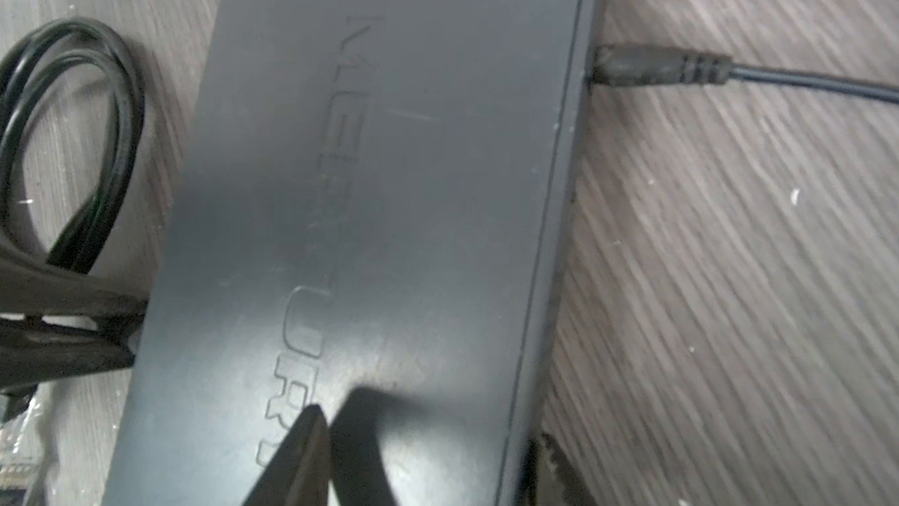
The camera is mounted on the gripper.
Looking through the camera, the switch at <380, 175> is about 10.5 cm away.
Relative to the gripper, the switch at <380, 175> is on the left.
